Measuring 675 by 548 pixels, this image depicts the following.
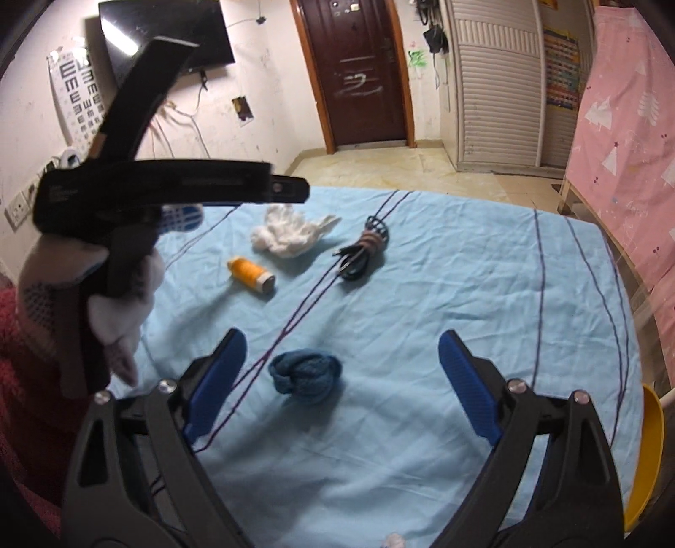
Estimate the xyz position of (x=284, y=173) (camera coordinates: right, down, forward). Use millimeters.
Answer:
(-528, -841, 2242)

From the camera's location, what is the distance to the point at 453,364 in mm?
95

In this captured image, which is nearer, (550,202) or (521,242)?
(521,242)

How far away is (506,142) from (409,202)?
1.988 metres

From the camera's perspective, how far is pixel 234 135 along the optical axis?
1.485m

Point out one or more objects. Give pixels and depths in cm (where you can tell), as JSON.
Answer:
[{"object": "spool", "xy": [251, 274], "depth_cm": 21.3}, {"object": "cable", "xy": [365, 253]}, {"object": "rolled blue cloth", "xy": [306, 373], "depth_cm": 12.8}, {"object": "tissue", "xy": [291, 234], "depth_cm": 23.9}]

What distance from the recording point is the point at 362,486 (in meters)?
0.097

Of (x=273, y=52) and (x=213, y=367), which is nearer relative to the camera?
(x=213, y=367)

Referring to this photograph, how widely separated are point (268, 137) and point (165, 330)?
6.908ft

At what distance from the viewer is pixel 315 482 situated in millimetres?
102

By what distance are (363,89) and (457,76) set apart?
1.037m

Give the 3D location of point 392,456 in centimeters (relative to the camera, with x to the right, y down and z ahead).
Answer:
(2.7, 10.1, 10.8)

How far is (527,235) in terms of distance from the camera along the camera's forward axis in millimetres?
199

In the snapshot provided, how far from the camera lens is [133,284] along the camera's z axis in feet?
0.372

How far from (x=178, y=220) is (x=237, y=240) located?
0.135 meters

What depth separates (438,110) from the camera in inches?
79.69

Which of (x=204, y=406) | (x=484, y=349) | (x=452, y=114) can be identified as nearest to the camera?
(x=204, y=406)

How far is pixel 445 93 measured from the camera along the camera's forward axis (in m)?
1.650
